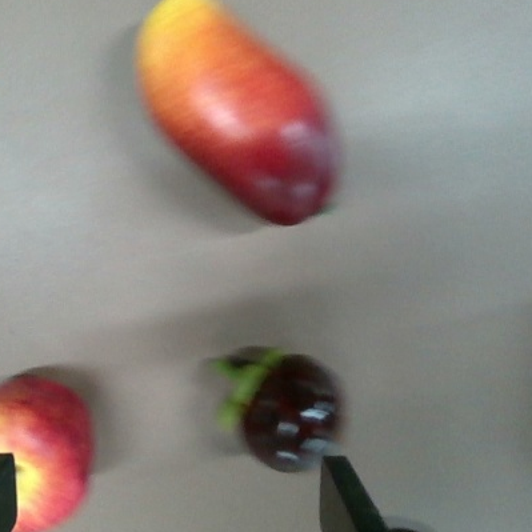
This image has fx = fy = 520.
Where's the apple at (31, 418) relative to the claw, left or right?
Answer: Left!
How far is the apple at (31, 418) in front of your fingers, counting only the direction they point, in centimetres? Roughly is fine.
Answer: 8 centimetres or so.
